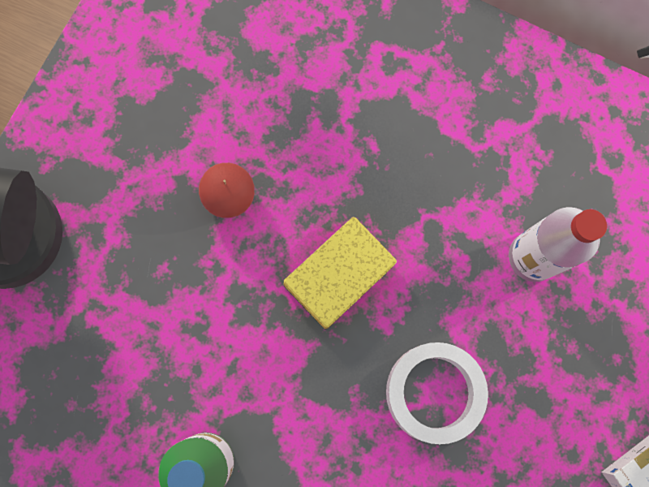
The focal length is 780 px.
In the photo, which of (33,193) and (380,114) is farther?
(380,114)

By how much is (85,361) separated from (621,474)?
584mm

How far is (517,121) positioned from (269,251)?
33.3 cm

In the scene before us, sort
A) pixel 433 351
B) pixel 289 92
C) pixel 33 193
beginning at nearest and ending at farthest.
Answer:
pixel 33 193 < pixel 433 351 < pixel 289 92

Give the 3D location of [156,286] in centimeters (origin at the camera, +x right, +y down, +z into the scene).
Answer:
(-18.7, 4.8, 86.7)

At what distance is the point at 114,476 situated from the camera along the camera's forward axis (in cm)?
82.6

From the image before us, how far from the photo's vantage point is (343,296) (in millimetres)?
850

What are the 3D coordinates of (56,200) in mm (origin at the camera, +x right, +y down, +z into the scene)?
(-302, -49, 879)

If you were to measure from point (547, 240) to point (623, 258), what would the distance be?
18.0 cm

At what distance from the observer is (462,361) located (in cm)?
84.7

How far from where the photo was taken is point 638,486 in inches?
32.43

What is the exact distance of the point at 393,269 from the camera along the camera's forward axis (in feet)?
2.908

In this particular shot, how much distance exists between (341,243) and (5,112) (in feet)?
3.475

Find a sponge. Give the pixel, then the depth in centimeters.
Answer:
(339,273), 85.4 centimeters

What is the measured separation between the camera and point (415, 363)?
843 millimetres

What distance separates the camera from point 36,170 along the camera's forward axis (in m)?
0.885

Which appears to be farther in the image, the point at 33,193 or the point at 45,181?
the point at 45,181

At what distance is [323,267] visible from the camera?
0.855 meters

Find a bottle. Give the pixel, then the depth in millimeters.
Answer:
(557, 243), 767 millimeters
